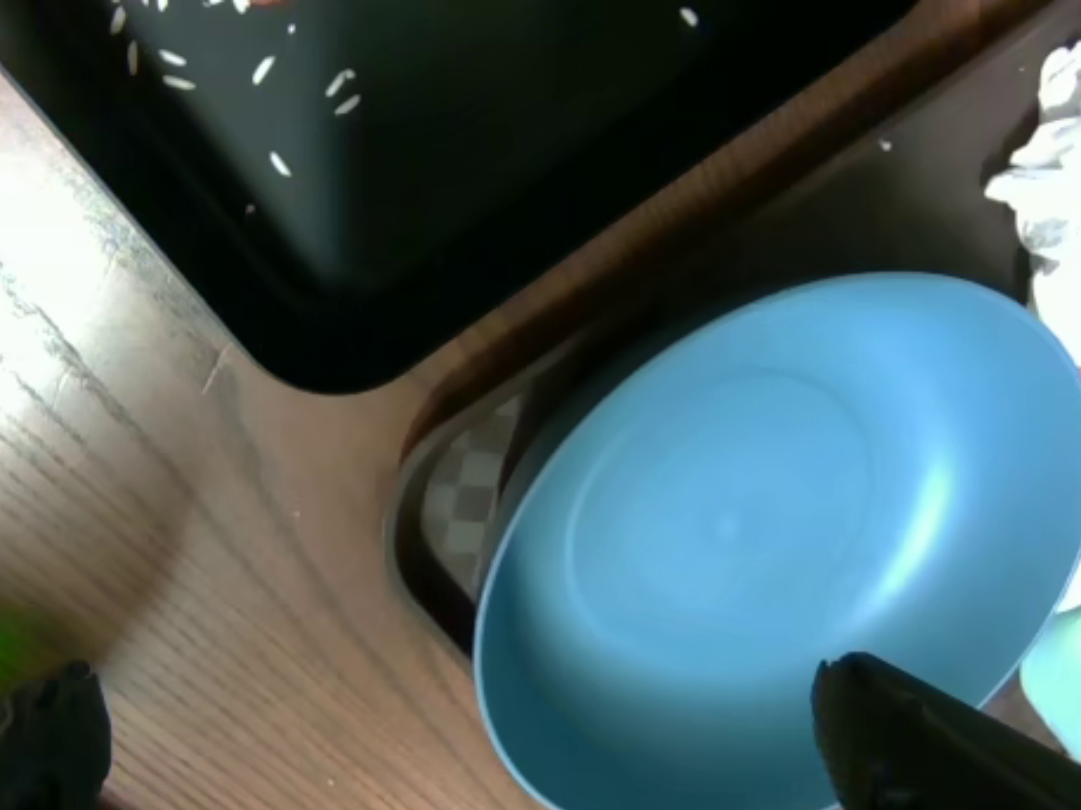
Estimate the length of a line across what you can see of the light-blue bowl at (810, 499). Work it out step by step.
Actual span ≈ 19.6 cm
Edges: (498, 748), (1068, 360)
Apparent span = √((1068 - 498)² + (748 - 360)²) = 690 px
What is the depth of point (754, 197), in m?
0.226
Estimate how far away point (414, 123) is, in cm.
19.5
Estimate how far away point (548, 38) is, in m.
0.194
